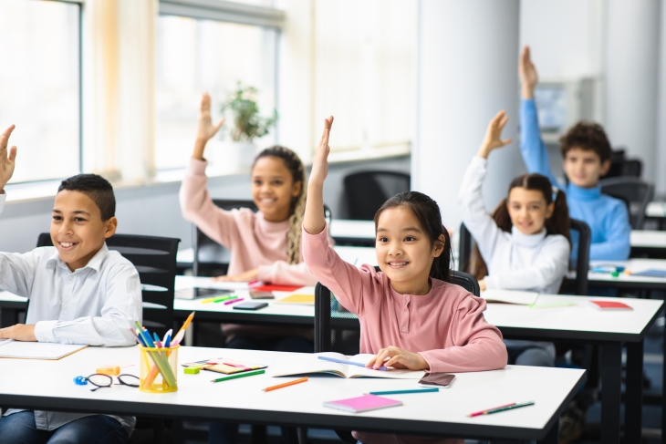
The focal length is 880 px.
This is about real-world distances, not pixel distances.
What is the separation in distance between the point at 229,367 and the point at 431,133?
10.2ft

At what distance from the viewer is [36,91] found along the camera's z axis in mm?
4305

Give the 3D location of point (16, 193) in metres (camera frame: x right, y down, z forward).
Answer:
(-1.41, -0.13, 3.95)

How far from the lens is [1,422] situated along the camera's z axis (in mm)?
2412

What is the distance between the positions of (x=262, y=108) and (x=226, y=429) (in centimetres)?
382

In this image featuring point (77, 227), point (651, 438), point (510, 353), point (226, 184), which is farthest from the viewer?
point (226, 184)

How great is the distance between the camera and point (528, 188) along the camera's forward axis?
3730 mm

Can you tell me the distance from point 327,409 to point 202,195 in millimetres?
2075

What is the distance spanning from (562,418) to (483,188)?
5.49ft

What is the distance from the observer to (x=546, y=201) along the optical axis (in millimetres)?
3760

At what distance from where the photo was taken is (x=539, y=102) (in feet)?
31.8

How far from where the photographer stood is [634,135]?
934 cm

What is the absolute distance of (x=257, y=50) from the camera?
21.0 ft

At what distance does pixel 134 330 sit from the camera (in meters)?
2.31

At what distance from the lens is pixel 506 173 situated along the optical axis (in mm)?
5117

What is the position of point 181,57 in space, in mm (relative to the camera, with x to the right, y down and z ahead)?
(-951, -1028, 5531)

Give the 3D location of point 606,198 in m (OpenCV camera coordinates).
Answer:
(1.44, -0.13, 4.66)

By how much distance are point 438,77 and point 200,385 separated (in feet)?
10.9

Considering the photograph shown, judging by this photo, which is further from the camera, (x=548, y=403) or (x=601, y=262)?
(x=601, y=262)

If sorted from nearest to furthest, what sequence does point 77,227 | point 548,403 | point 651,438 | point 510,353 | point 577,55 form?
point 548,403 → point 77,227 → point 510,353 → point 651,438 → point 577,55

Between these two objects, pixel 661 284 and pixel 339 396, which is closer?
pixel 339 396

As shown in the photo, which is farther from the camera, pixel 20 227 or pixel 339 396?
pixel 20 227

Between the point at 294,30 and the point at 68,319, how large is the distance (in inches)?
166
